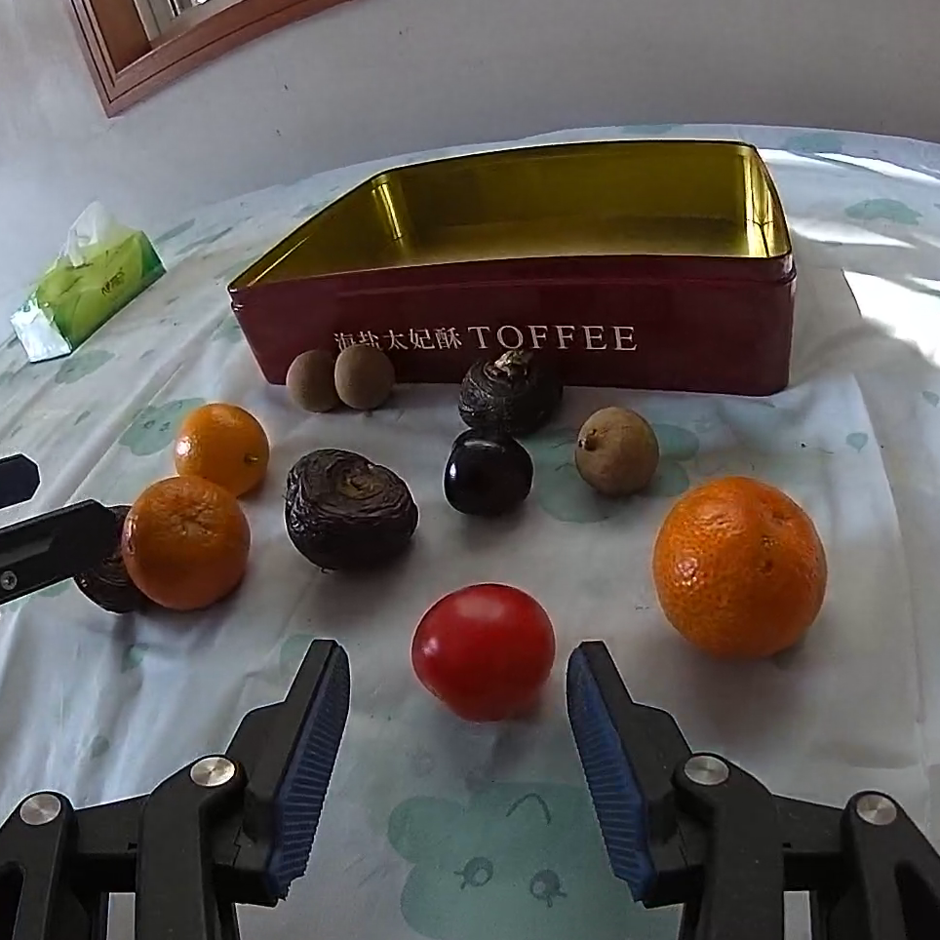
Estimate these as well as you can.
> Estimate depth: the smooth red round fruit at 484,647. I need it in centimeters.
12.0 centimeters.
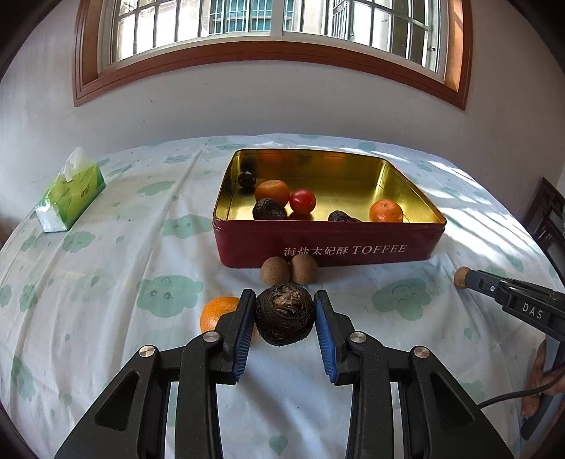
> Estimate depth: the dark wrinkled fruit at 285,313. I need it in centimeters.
10.5 centimeters.
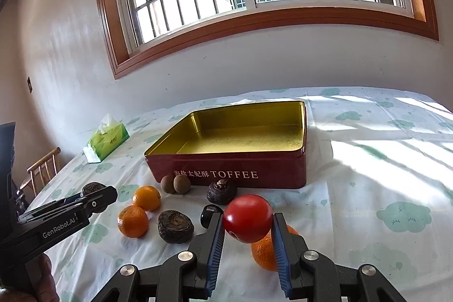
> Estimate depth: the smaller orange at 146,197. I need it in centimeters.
22.5 centimeters.
